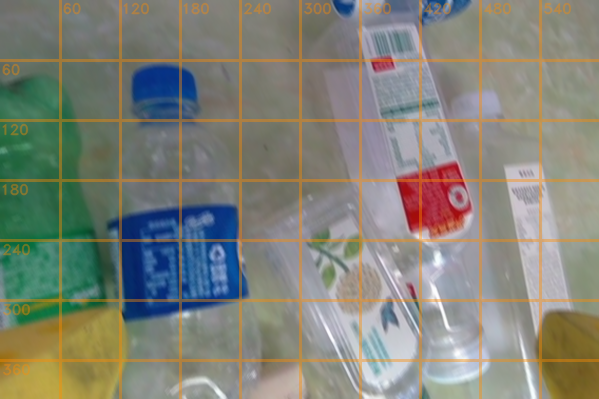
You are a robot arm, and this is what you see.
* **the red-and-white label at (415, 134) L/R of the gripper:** right
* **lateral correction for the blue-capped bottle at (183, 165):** left
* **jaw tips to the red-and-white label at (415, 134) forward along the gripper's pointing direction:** 0.133 m
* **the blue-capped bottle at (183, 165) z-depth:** 0.178 m
